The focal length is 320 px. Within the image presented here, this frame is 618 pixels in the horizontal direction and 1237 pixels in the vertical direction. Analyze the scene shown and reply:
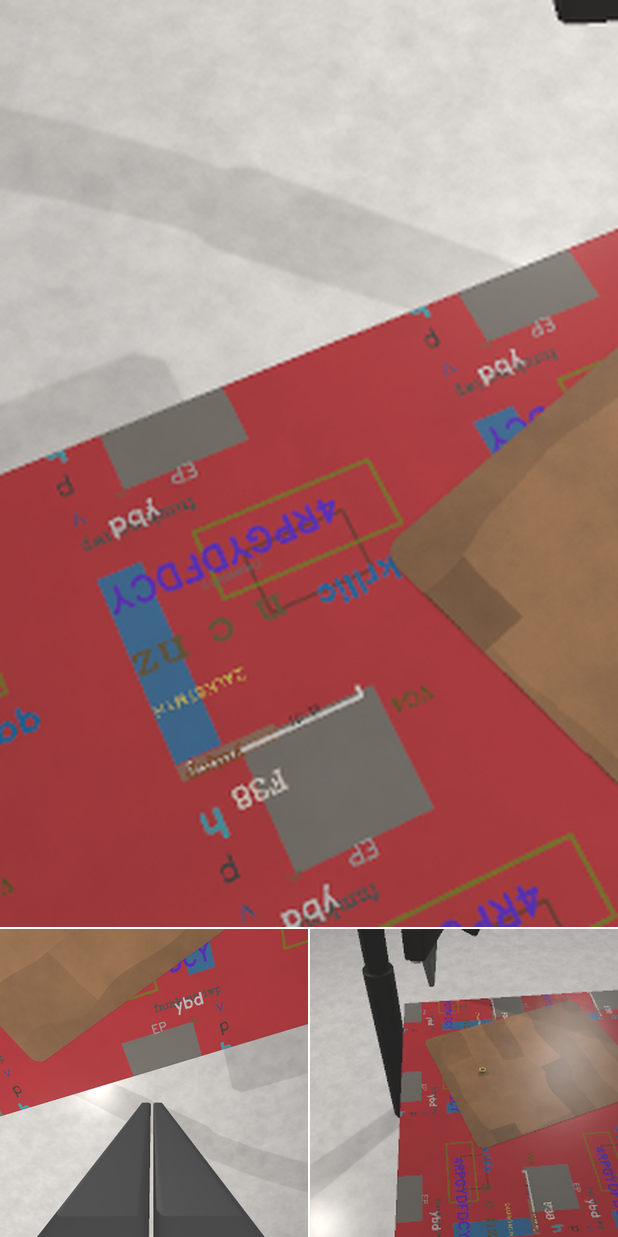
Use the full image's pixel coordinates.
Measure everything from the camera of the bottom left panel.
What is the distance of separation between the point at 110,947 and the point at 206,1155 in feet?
3.35

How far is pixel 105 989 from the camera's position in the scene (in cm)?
35.2

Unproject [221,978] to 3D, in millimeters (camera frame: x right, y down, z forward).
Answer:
(75, -116, 352)

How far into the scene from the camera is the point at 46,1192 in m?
1.28

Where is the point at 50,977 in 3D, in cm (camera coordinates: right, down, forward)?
(-11.2, -11.5, 34.6)

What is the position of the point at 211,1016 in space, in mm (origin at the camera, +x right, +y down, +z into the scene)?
(68, -78, 369)

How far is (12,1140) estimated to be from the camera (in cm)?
117.4

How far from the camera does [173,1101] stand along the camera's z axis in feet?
3.69

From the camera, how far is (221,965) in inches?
13.62

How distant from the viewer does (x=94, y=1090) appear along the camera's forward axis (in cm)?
109.6

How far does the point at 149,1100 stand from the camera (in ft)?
3.67

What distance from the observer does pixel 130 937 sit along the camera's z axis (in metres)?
0.33

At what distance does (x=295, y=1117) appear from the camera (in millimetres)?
1166

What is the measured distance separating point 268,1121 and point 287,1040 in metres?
0.31
